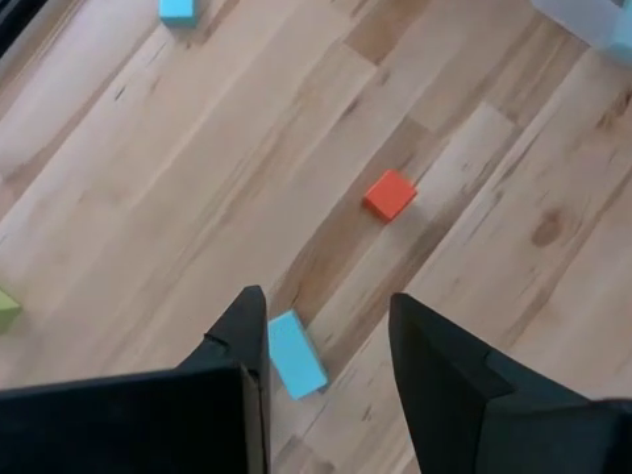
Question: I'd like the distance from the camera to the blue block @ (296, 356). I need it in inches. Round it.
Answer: Approximately 12 inches.

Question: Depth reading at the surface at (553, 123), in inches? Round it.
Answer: Somewhere near 14 inches.

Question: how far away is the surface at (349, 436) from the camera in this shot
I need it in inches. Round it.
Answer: 13 inches.

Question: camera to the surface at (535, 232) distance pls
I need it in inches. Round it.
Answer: 13 inches from the camera.

